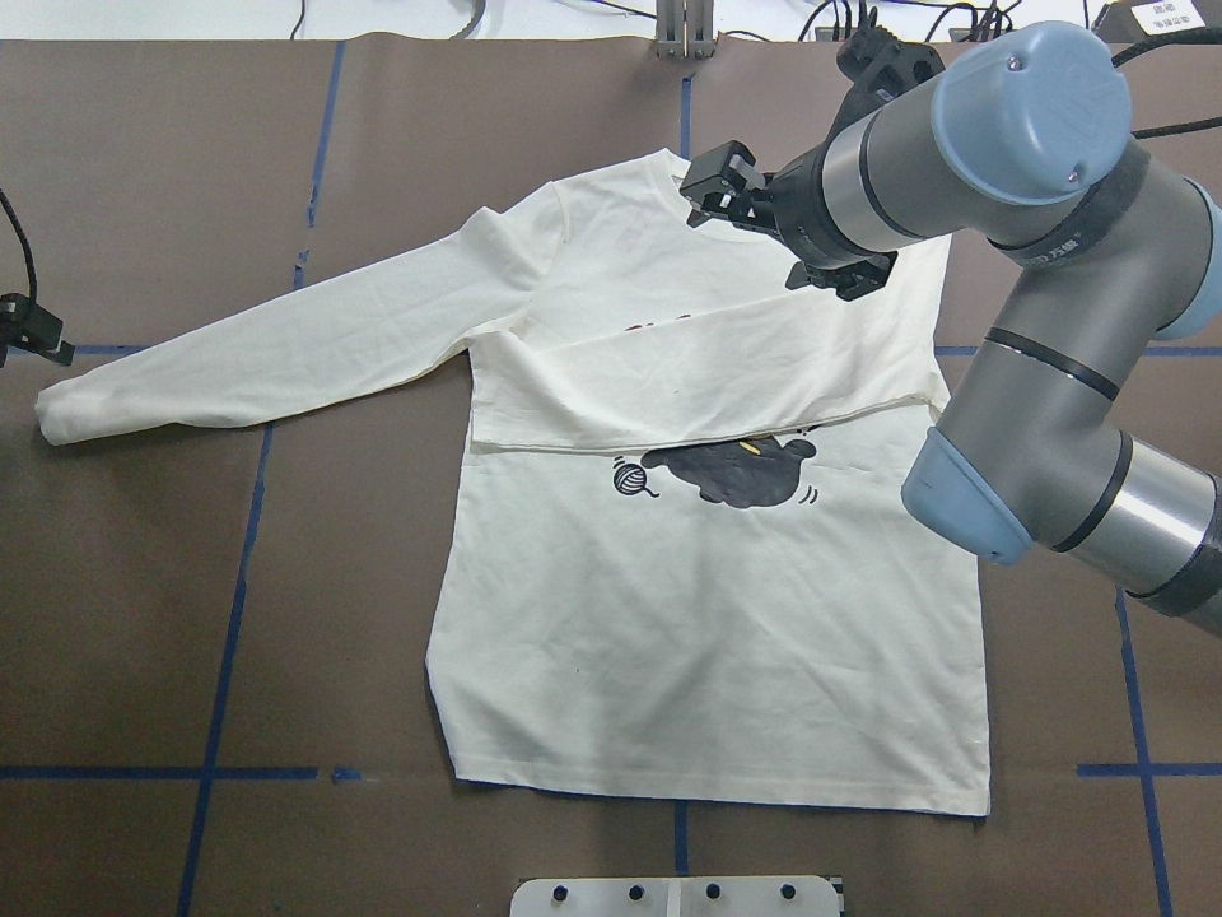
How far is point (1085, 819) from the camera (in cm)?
74.6
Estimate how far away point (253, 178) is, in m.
0.972
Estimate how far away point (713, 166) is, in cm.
58.0
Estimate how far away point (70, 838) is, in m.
0.735
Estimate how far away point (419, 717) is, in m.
0.769
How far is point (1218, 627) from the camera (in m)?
0.469
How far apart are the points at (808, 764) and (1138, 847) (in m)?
0.280
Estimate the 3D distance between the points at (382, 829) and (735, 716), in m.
0.306
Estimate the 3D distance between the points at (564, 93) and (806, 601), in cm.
63.9
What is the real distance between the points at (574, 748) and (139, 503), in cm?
47.1
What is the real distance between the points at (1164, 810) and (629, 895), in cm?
45.2
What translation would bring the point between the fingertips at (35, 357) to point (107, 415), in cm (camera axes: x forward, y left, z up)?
-0.5, -7.2, -5.6
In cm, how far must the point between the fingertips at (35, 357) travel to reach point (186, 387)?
13.2
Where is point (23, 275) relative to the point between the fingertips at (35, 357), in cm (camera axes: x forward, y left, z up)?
7.6, 6.9, 9.3
